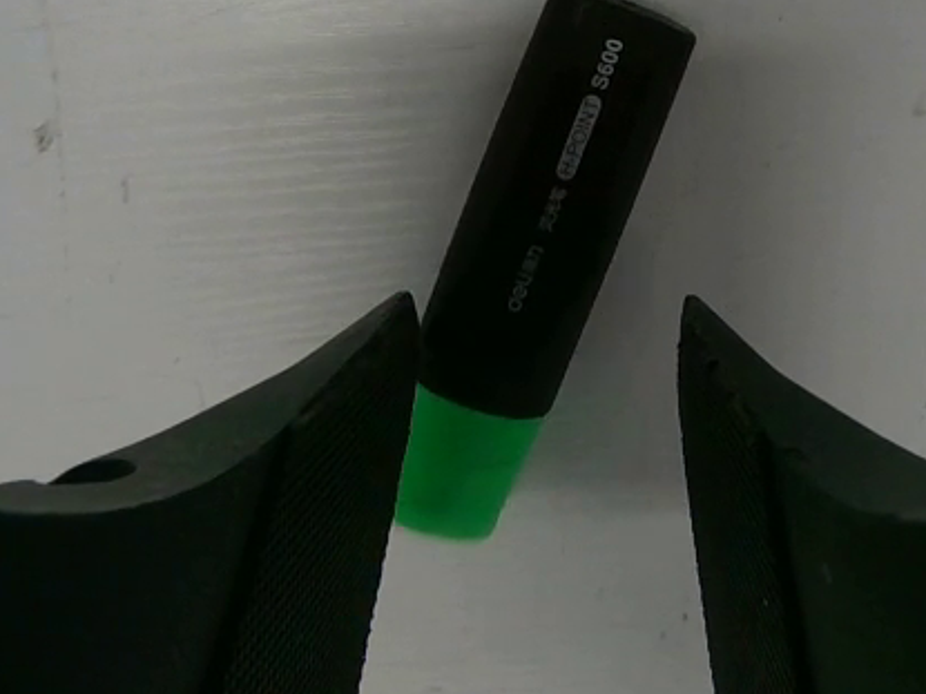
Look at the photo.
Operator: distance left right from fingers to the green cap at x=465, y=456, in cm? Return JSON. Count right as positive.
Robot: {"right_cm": -1.5}
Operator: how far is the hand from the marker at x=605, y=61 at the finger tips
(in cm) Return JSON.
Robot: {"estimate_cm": 4.5}
